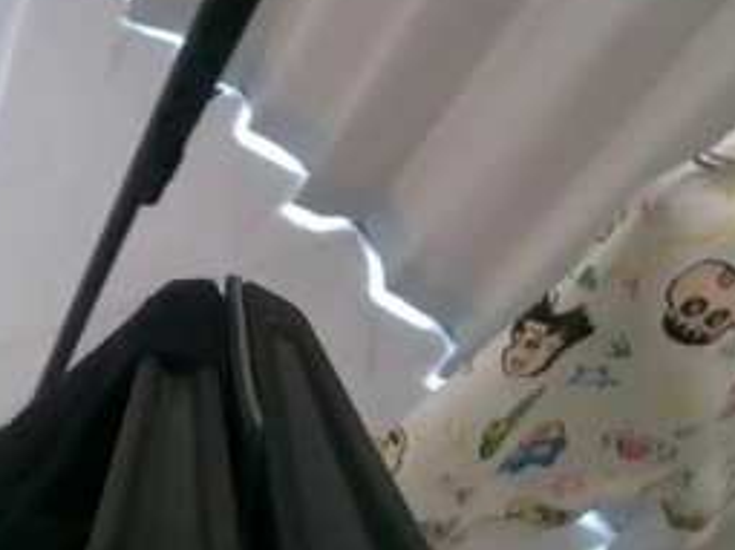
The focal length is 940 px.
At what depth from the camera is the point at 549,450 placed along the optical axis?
0.553 metres

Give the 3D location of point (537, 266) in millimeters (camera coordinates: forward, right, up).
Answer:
(1403, 226, 11)

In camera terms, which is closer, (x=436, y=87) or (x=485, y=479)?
(x=485, y=479)

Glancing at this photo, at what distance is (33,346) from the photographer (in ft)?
3.990

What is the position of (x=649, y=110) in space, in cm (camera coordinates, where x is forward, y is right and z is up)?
(124.7, 32.6, 19.5)

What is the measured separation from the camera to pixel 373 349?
152.0 centimetres

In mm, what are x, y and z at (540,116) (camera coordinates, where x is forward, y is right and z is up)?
(1337, 216, 208)

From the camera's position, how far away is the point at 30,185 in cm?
139.4

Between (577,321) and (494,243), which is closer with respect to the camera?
(577,321)

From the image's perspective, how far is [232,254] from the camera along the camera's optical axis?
4.970ft

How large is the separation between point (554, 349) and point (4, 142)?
3.847ft

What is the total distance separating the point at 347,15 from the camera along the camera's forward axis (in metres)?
1.524

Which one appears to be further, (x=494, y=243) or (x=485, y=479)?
(x=494, y=243)

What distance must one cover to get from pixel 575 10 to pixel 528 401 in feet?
2.870

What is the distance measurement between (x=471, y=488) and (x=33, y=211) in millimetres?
1015

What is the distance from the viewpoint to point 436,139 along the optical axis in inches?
59.29

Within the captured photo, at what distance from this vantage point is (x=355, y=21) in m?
1.520

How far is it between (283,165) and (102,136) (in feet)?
1.081

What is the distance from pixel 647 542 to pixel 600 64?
65.8 centimetres

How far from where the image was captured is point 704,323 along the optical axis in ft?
1.602

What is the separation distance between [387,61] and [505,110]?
0.190 metres
